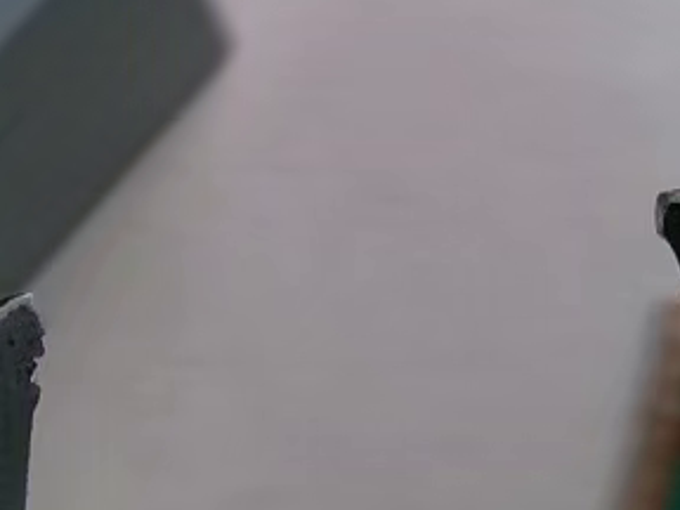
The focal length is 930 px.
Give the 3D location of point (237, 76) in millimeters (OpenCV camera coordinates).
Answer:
(-22, -39, 199)

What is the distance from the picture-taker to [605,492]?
0.159 meters

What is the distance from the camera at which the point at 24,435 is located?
0.093m

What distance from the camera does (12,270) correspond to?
0.609 ft

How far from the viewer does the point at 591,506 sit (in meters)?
0.158

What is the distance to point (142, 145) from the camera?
0.640 ft

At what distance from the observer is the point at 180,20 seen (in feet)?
0.593

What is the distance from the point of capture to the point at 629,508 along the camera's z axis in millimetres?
158

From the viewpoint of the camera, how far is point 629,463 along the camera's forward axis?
0.160 metres

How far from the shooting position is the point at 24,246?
0.184 meters
